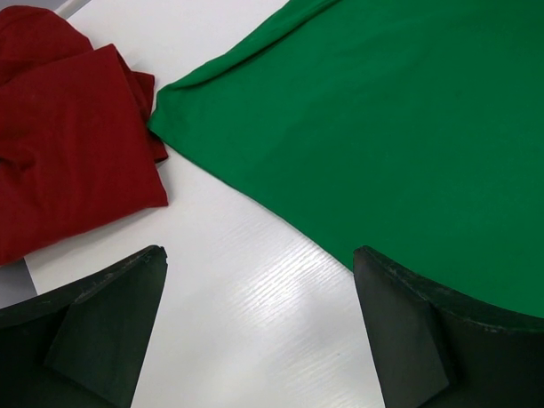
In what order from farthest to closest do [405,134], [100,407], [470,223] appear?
[405,134] → [470,223] → [100,407]

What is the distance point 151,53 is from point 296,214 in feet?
0.897

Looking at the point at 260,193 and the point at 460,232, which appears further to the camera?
the point at 260,193

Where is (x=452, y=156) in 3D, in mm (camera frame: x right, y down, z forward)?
(166, -43, 320)

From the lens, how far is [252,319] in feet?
1.089

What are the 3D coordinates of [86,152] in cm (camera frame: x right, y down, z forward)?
(-18.9, -5.2, 35.2)

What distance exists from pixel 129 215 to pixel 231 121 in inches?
6.11

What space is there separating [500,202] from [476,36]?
16.5 cm

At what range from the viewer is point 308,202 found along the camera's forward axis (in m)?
0.342

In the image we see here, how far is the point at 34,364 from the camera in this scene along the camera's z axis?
68 mm

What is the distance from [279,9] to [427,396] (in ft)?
1.353

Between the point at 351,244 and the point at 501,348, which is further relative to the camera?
the point at 351,244

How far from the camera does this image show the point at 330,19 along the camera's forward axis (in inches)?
14.98

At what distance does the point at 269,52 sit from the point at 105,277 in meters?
0.347

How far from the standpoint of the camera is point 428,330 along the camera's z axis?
0.077 m

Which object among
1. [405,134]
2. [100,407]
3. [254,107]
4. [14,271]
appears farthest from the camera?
[14,271]

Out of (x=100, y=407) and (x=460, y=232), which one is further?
(x=460, y=232)

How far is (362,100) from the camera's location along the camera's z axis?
1.154 feet

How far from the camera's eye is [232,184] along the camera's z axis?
36.3cm

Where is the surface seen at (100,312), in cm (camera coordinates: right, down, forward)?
(-4.7, 3.0, 9.4)

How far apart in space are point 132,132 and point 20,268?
0.229 meters

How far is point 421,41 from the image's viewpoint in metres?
0.351

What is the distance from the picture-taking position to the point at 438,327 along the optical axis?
73mm
